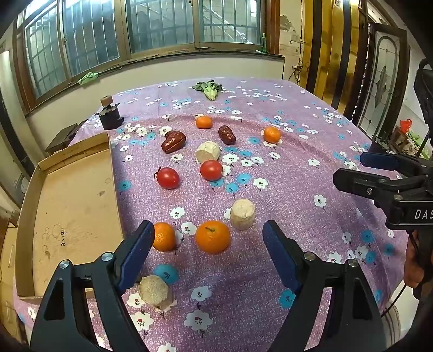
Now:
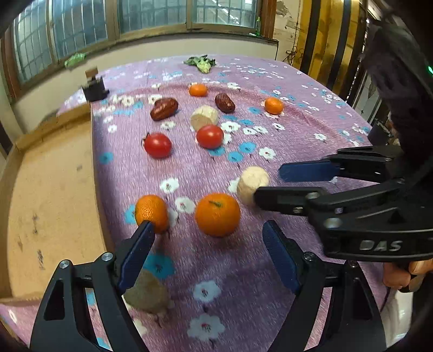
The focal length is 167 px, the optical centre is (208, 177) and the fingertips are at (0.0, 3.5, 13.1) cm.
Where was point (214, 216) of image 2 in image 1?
[208, 239]
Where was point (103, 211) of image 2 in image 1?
[124, 232]
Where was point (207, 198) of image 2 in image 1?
[205, 224]
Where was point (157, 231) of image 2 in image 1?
[167, 249]
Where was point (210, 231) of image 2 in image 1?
[206, 250]
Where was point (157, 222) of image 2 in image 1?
[166, 242]
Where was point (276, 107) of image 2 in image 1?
[274, 136]
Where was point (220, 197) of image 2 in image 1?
[215, 224]
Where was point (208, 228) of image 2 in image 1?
[205, 247]
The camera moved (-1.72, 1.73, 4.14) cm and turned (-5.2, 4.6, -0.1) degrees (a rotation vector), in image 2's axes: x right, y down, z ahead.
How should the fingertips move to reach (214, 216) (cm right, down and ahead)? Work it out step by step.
Same point in image 1: (208, 239)
Lens distortion: small
Without the rotation = (208, 239) rotated by (5.2, -4.6, 0.1) degrees = (195, 222)
Disparity in x = 195 - 214 = -19 px
Pixels from centre = 195 - 208 = -13 px
Depth = (focal length · move right - pixels from centre · move ahead) / disparity = (167 · (-1.72) - (-13) · 4.14) / (-19) = (-287.24 - (-53.82)) / (-19) = -233.42 / (-19) = 12.3 cm
Right of the camera = (x - centre x) · depth / focal length = (214 - 208) · 12.3 / 167 = 0.4 cm
Down from the camera = (y - centre y) · depth / focal length = (216 - 177) · 12.3 / 167 = 2.9 cm
From the fingertips = (right, down, depth) - fingertips = (0.4, 2.9, 12.3) - (0.0, 3.5, 13.1) = (0.4, -0.6, -0.8) cm
Between the fingers? yes
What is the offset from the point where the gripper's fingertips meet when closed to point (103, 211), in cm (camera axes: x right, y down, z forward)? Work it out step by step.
Same point in image 1: (124, 232)
Lens distortion: too large to triangulate
Depth by eye ≈ 13.4 cm
Right of the camera ≈ -9.9 cm
Down from the camera ≈ 3.2 cm
From the fingertips = (right, down, depth) - fingertips = (-9.9, 3.2, 13.4) - (0.0, 3.5, 13.1) = (-9.9, -0.3, 0.3) cm
Between the fingers? no
